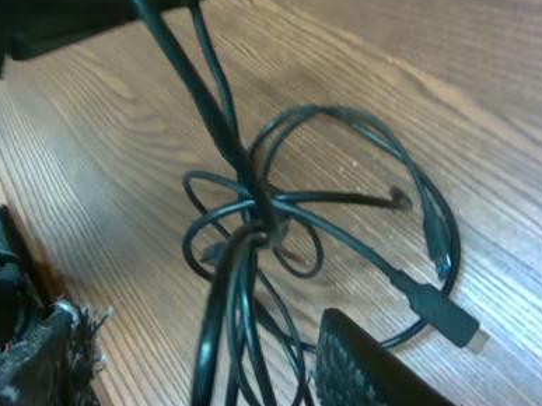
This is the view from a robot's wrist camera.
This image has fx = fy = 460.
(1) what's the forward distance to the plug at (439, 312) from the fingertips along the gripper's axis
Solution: Around 13.8 cm forward.
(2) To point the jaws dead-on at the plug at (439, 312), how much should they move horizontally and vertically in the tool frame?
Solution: Shift 13.6 cm right and 12.3 cm down.
